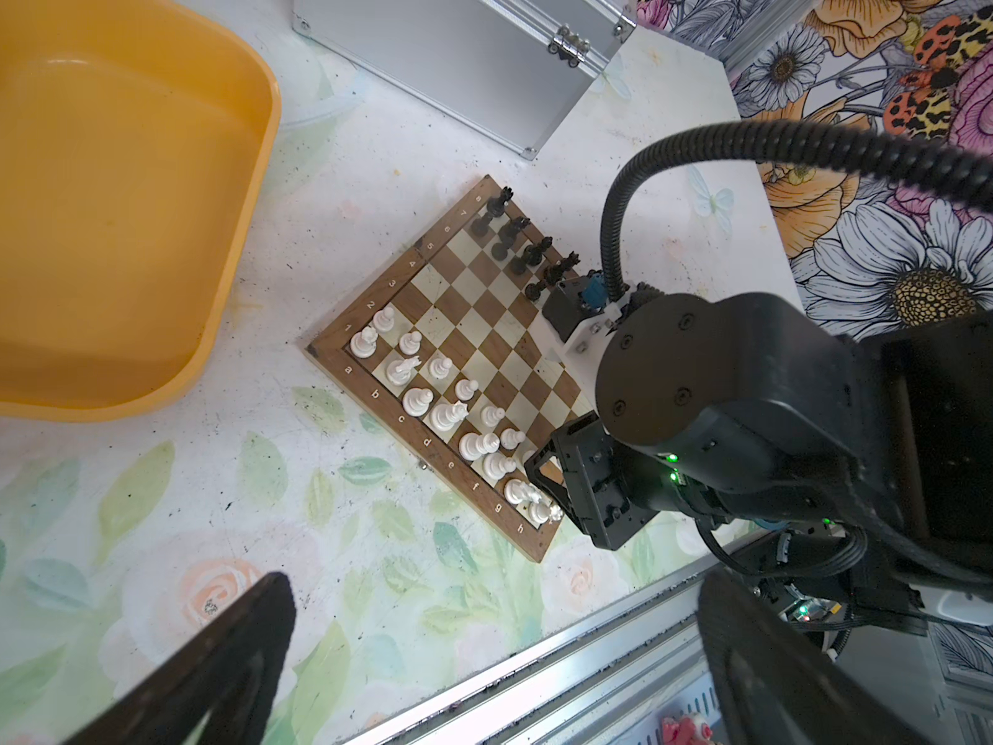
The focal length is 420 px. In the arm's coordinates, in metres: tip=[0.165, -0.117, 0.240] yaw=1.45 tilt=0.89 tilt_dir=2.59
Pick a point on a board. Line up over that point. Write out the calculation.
Board: pixel (449, 290)
Where the gripper would land: (344, 537)
Error right in the image ~ 0.064 m
Error up in the image ~ 0.183 m
Image right, in the arm's axes = (cos(yaw), sin(yaw)) = (cos(1.45), sin(1.45)) = (0.121, 0.993)
Image up, in the arm's axes = (-sin(yaw), cos(yaw)) = (-0.993, 0.121)
Move = error right * image right + error up * image up = 0.064 * (0.121, 0.993) + 0.183 * (-0.993, 0.121) = (-0.174, 0.086) m
New position = tip + move = (0.165, -0.117) + (-0.174, 0.086) = (-0.009, -0.031) m
Length of the move = sqrt((-0.174)**2 + 0.086**2) = 0.194 m
Lined up to begin with (within 0.02 m)? 0.194 >= 0.02, so no
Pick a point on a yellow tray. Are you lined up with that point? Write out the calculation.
Yellow tray: pixel (98, 112)
Where the gripper would land: (344, 537)
Error right in the image ~ -0.185 m
Error up in the image ~ 0.256 m
Image right, in the arm's axes = (cos(yaw), sin(yaw)) = (cos(1.45), sin(1.45)) = (0.121, 0.993)
Image up, in the arm's axes = (-sin(yaw), cos(yaw)) = (-0.993, 0.121)
Move = error right * image right + error up * image up = -0.185 * (0.121, 0.993) + 0.256 * (-0.993, 0.121) = (-0.277, -0.153) m
New position = tip + move = (0.165, -0.117) + (-0.277, -0.153) = (-0.112, -0.270) m
Length of the move = sqrt((-0.277)**2 + (-0.153)**2) = 0.316 m
Lined up (within 0.02 m)? 0.316 >= 0.02, so no
